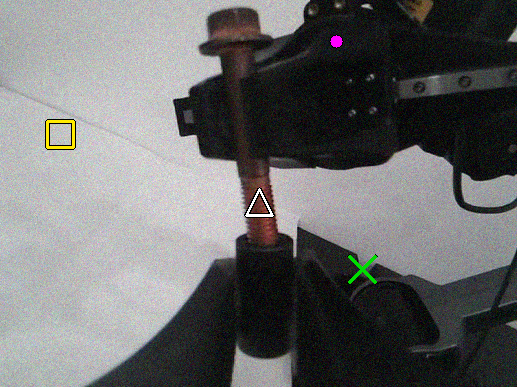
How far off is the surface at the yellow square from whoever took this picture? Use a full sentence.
In this image, the depth of the surface at the yellow square is roughly 25.9 in.
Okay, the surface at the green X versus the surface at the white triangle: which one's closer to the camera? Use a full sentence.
In the comparison between the surface at the green X and the surface at the white triangle, the closer to the camera is the surface at the white triangle.
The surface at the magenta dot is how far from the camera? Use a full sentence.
From the viewpoint of this photo, the surface at the magenta dot is 6.0 in away.
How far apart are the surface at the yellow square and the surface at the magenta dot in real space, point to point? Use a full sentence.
As the crow flies, the surface at the yellow square to the surface at the magenta dot is 24.3 in.
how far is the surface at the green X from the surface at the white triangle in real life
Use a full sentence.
The distance of the surface at the white triangle from the surface at the green X is about 27.2 in.
